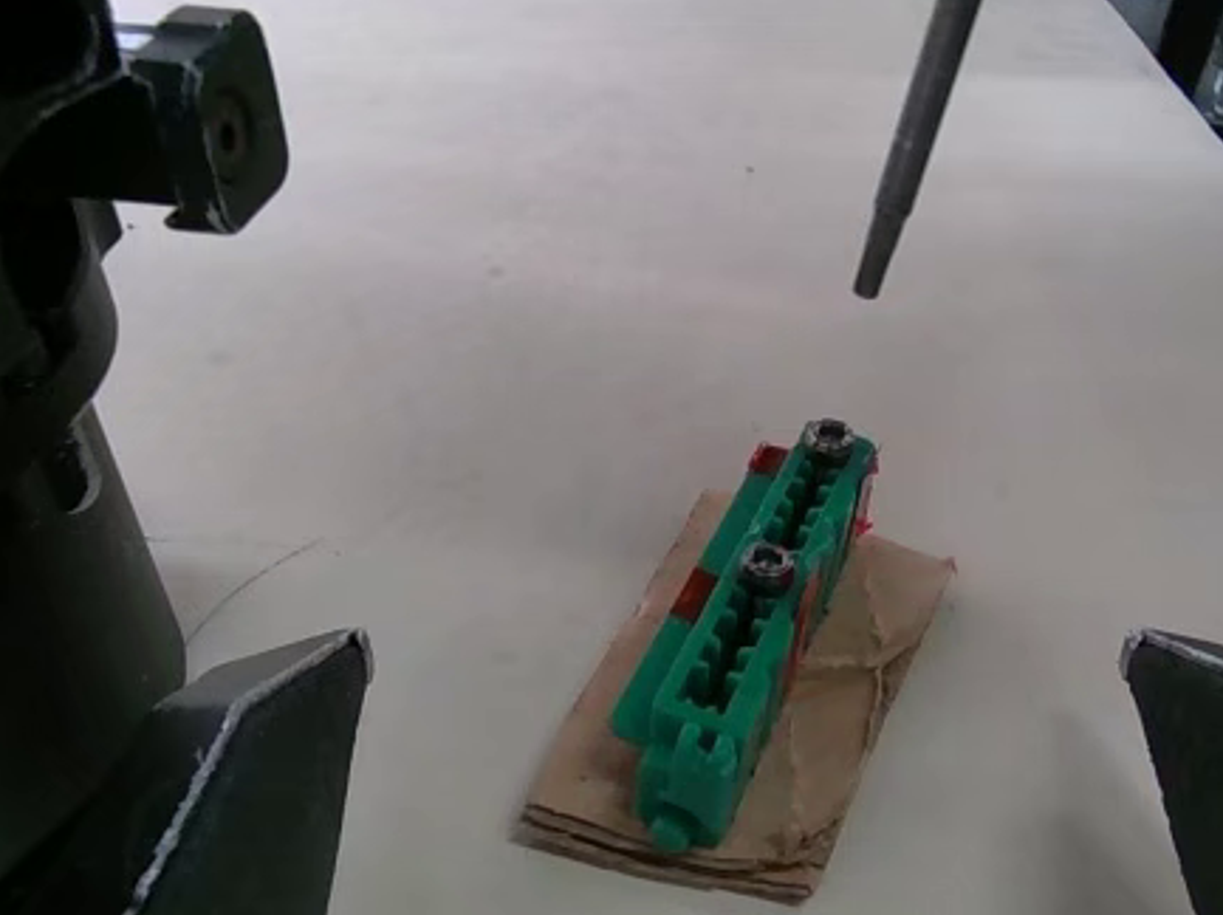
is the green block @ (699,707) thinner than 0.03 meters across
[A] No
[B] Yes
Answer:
B
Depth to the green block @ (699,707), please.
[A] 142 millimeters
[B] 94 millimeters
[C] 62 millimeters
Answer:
B
